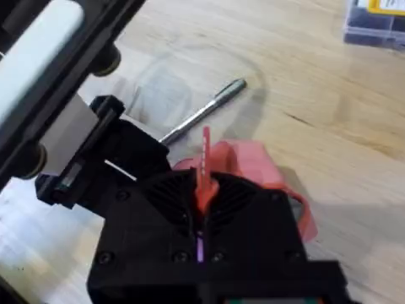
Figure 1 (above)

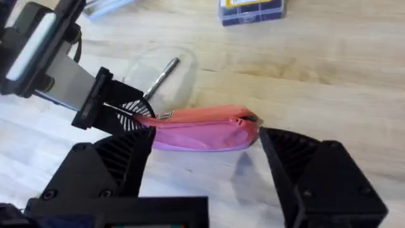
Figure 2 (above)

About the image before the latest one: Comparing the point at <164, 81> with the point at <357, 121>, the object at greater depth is the point at <164, 81>.
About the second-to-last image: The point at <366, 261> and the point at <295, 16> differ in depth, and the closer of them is the point at <366, 261>.
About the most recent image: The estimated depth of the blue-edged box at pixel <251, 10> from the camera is 46.3 cm.
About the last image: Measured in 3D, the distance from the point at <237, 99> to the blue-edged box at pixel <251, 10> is 18.1 cm.
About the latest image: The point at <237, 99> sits 45.8 cm from the camera.
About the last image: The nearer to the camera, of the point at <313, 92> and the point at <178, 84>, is the point at <313, 92>.
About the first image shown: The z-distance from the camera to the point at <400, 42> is 32.7 cm.
